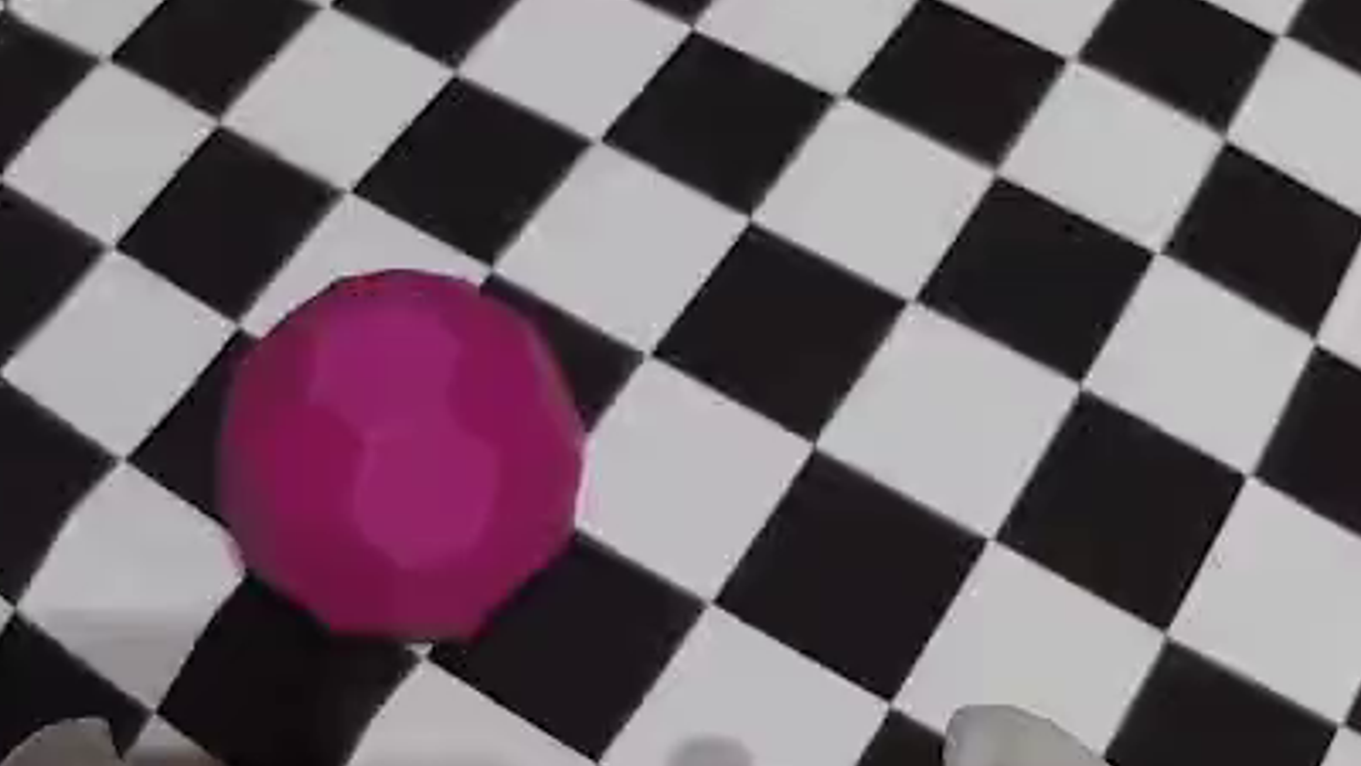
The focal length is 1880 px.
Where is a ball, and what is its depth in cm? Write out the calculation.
Position in the image: (403, 454)
Opposite edges: (373, 639), (425, 275)
Size in pixels = √((425 − 373)² + (639 − 275)²) = 368 px
Real size ≈ 3.3 cm
Depth = focal length × real size / size in pixels = 1880 × 3.3 / 368 = 16.9 cm
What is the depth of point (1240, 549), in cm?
18.6
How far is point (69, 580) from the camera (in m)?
0.180
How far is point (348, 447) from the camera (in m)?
0.155
